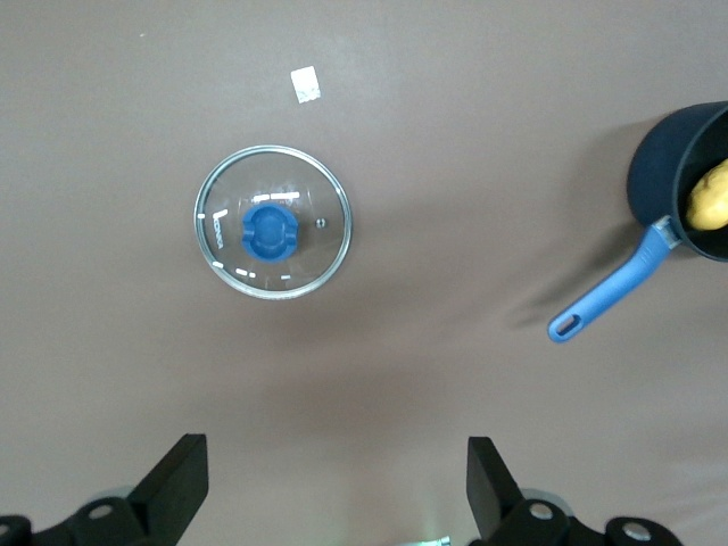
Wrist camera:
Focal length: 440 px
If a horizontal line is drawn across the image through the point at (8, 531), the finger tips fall above it.
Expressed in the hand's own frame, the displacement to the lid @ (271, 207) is 3 in left, 4 in up and 11 in forward.
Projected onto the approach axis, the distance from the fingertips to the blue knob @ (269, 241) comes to 12 in.
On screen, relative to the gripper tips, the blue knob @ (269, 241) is higher.
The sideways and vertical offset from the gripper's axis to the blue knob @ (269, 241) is 4 in left and 3 in up.
